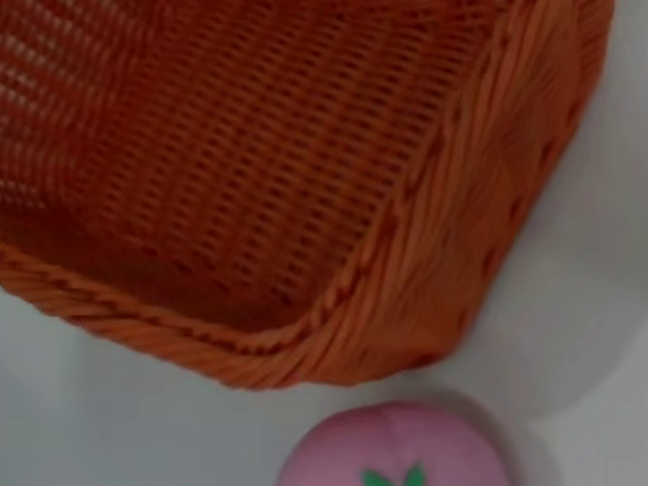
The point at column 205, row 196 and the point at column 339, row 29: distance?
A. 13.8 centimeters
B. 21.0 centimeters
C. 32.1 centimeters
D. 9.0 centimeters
D
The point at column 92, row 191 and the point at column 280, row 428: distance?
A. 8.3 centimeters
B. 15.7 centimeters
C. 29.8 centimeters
B
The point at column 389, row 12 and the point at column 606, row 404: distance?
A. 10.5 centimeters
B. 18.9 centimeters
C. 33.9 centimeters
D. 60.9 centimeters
B
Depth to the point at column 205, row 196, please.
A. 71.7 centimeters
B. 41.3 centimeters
B
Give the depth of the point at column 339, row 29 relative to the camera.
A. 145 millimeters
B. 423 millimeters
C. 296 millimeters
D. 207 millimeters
B
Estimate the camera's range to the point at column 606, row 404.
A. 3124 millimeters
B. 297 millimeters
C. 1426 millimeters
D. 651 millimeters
B
